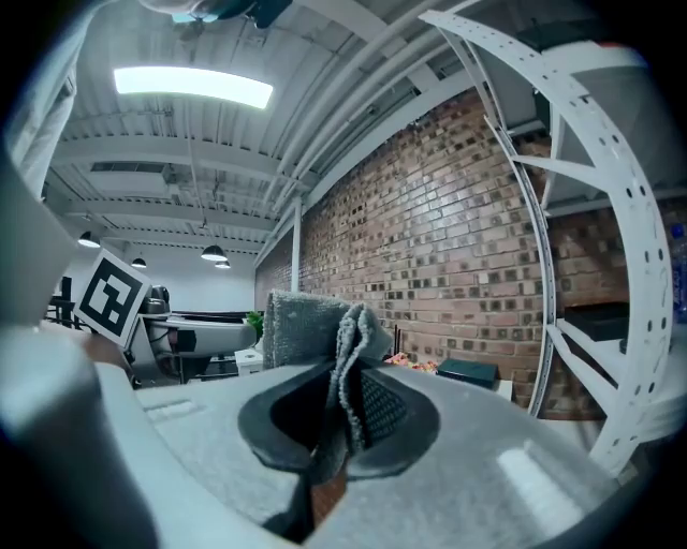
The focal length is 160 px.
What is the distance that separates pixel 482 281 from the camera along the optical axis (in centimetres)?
59.1

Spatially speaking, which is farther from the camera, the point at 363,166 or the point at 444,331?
the point at 363,166

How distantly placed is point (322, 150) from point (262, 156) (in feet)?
3.199

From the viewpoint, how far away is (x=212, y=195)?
2.332 metres

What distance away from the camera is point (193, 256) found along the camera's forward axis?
359.8cm

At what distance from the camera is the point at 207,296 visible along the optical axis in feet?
12.262

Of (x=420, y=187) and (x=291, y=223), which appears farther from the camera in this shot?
(x=291, y=223)

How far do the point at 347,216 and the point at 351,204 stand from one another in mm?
114

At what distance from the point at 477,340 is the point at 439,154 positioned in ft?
3.317

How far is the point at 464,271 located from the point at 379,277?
0.538 m

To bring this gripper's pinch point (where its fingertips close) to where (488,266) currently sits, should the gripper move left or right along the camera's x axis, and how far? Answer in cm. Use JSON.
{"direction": "right", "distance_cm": 63.4}

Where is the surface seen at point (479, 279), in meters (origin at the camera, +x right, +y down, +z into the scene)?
(0.597, 0.019, 0.603)

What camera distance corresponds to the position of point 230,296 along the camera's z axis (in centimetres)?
410.0

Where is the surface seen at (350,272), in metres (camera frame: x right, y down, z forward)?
(0.047, -0.017, 1.343)

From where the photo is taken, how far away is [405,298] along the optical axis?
3.002 feet

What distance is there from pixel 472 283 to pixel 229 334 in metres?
0.847

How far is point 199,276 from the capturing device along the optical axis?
3.651 metres

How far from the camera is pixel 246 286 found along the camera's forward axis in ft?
14.409

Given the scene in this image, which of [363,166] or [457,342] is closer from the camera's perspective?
[457,342]

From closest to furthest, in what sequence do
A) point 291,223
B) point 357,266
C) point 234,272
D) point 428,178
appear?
1. point 428,178
2. point 357,266
3. point 291,223
4. point 234,272

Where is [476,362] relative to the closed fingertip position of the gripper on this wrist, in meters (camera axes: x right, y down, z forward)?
(0.593, 0.341, 0.449)

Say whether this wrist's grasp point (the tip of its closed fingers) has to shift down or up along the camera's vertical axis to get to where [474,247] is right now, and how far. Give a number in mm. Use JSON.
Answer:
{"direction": "up", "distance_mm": 180}

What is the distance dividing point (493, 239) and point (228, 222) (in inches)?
162.68

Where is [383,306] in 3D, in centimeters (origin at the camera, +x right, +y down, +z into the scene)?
(25.5, 20.5, 103.9)

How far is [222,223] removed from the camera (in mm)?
2932

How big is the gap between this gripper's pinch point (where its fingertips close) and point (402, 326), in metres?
0.912

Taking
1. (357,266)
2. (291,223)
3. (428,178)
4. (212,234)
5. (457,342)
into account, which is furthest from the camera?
(212,234)
